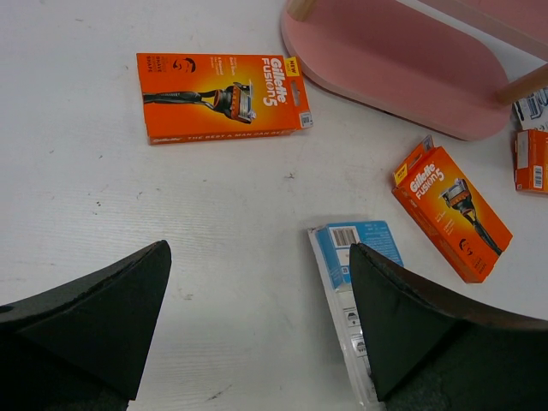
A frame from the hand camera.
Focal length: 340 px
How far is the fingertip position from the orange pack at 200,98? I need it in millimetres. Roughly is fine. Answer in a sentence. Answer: The orange pack at 200,98 sits 282 mm from the gripper's fingertips.
